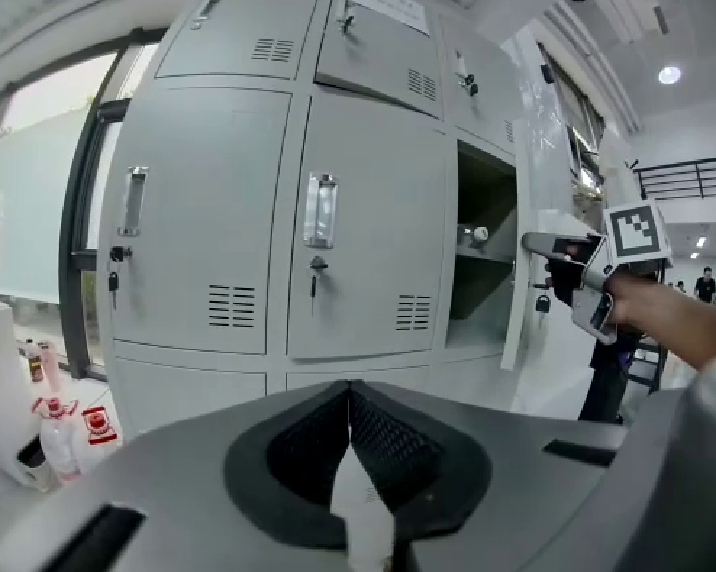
Tell me how far into the scene the point at column 467, row 288 sits, measured from the camera.
Answer: about 719 mm
What is the depth value of the point at column 397, row 367?
Answer: about 382 mm
Tell me the distance between the camera and the point at column 436, row 281.
Answer: about 387 mm
How far away from the viewer does the point at column 489, row 212 sit?
Answer: about 607 mm
What's the camera depth reading for the point at column 442, row 254?
Answer: about 387 mm
how far apart the point at column 479, row 89 and the point at column 403, row 264
Answer: about 506 mm
